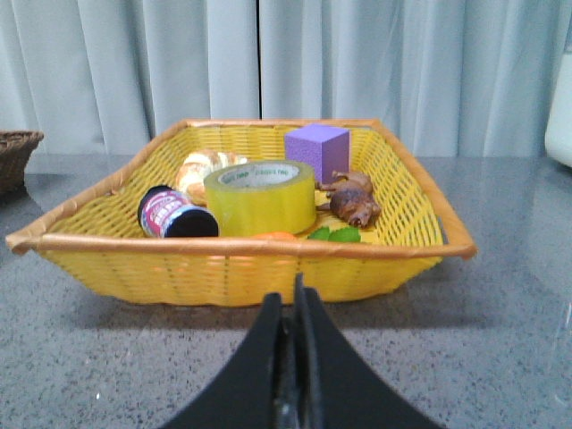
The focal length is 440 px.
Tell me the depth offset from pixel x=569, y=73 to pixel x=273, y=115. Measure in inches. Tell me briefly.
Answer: Roughly 6.0 inches.
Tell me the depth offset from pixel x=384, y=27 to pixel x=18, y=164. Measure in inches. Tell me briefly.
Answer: Roughly -4.9 inches.
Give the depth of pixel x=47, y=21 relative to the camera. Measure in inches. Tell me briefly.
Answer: 28.7 inches or so.
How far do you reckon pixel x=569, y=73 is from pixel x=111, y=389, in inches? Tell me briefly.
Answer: My estimate is 26.1 inches.
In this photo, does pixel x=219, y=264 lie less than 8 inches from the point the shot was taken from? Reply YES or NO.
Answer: NO
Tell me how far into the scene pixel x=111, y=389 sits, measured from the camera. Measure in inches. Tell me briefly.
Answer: Approximately 9.7 inches.
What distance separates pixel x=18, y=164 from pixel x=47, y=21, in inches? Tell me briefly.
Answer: Just about 11.8 inches.
